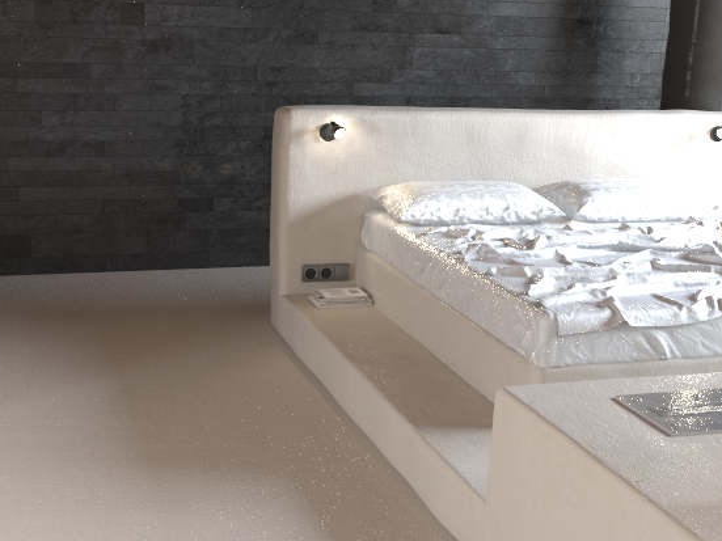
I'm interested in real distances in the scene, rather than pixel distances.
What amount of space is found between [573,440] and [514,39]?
16.0 ft

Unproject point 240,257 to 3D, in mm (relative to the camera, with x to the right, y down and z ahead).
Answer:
(-743, -80, 7141)

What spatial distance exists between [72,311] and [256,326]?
0.98 metres

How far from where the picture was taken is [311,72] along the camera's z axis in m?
7.02

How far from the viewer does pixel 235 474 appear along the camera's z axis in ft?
13.4

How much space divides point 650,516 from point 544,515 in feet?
1.73

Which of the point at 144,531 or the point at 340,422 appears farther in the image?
the point at 340,422

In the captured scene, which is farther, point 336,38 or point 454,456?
point 336,38

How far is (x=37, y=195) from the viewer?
21.8ft

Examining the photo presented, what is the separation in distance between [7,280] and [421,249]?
2746mm

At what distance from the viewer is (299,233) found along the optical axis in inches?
224

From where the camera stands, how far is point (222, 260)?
7.10 meters

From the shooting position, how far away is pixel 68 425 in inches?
176

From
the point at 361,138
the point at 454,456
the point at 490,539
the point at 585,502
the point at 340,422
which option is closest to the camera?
the point at 585,502

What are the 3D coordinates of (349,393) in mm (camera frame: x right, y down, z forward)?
(-48, 499, 4692)

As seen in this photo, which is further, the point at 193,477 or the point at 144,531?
the point at 193,477

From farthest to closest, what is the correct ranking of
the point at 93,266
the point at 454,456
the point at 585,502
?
the point at 93,266
the point at 454,456
the point at 585,502

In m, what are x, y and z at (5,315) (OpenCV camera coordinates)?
(-1.81, 0.23, 5.89)

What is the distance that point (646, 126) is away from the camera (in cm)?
616

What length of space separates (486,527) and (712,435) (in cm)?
76

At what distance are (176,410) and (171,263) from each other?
2.44m

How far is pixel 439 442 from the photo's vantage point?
12.8ft

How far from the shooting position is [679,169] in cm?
628
